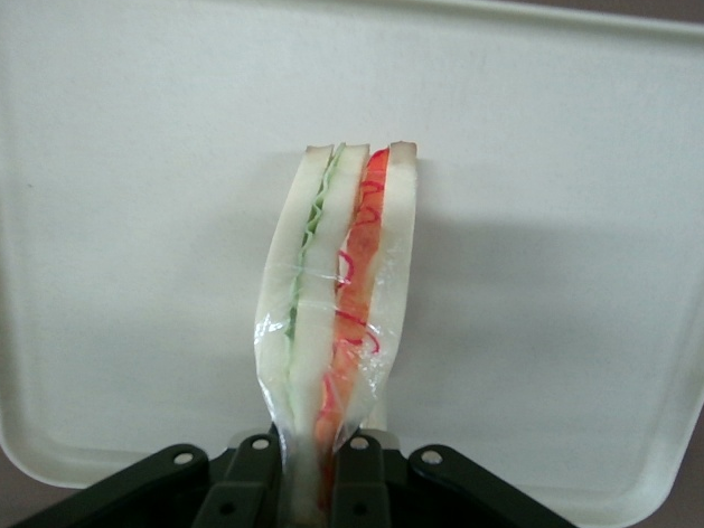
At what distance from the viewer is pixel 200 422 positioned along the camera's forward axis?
0.24 m

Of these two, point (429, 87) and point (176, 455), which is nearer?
point (176, 455)

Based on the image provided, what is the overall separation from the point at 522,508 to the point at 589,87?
0.599ft

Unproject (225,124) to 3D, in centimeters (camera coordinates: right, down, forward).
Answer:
(-5.8, -6.4, 20.2)

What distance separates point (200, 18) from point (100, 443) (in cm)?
23.3

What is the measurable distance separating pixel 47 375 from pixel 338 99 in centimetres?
21.5

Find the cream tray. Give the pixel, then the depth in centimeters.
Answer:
[554,276], 21.9 centimeters

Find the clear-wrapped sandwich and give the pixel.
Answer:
(336, 299)

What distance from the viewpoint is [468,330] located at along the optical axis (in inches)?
8.98

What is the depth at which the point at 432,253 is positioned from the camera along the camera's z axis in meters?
0.22

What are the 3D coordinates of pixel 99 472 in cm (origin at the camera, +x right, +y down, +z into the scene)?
(-14.8, 12.3, 25.2)

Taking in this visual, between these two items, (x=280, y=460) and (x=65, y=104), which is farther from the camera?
(x=65, y=104)

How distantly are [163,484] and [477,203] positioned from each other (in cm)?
17.2

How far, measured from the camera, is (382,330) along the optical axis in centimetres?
13.1

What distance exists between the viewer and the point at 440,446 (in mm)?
112

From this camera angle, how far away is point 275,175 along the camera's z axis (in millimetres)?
208

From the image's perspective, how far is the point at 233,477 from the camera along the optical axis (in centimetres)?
10.1

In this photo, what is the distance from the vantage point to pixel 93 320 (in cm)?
22.9

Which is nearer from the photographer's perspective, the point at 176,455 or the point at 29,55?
the point at 176,455
